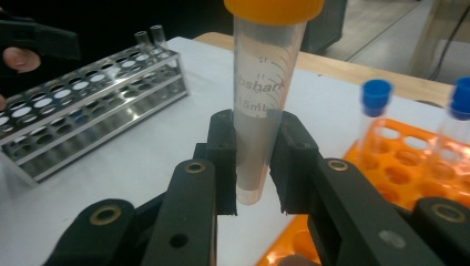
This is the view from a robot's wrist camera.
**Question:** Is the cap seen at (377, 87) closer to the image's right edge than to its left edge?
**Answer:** yes

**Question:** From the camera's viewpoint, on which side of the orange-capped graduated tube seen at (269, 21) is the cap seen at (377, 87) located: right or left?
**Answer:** right

